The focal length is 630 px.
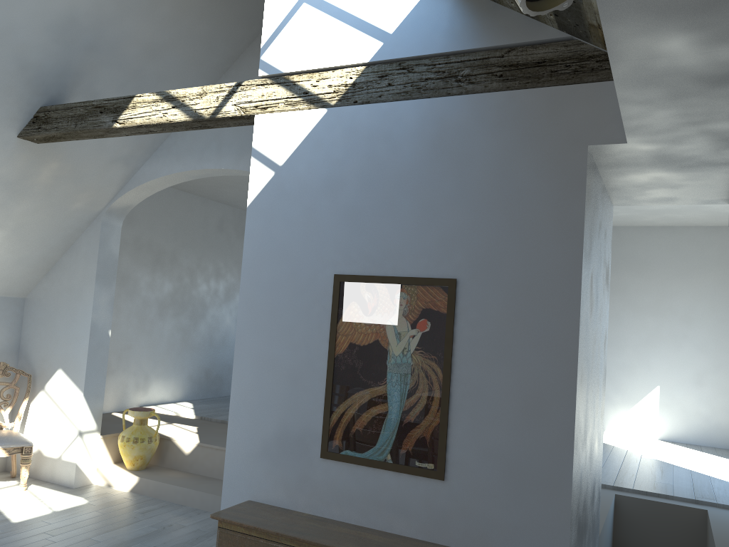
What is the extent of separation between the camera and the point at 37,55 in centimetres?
463

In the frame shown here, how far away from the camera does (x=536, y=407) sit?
122 inches

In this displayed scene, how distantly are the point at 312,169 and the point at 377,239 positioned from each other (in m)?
0.63

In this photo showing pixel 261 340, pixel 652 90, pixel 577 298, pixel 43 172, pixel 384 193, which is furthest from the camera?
pixel 43 172

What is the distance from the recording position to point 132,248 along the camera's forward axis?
8.03 metres

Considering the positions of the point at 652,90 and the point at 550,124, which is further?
the point at 550,124

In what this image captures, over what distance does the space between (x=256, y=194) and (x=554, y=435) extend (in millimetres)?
2244

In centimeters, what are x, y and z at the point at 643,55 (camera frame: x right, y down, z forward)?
(93, -72, 210)

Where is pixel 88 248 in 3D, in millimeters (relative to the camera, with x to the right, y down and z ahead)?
(-2792, -256, 6389)

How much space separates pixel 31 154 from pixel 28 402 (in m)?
2.74

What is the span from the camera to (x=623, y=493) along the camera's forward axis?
558cm

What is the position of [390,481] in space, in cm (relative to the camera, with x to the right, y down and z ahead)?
(14, 112, 339)

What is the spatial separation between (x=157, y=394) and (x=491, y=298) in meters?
6.47

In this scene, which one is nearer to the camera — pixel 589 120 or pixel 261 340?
pixel 589 120

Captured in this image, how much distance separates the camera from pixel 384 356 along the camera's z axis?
3.48 meters

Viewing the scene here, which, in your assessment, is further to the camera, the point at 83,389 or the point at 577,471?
the point at 83,389

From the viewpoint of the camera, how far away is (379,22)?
3.71 metres

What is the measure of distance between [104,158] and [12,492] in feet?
10.6

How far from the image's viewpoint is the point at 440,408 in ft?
10.9

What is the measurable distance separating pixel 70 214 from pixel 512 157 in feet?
15.1

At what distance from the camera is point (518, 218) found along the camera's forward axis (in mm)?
3233

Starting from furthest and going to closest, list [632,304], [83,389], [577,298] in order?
[632,304] > [83,389] > [577,298]

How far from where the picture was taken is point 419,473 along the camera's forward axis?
331 centimetres
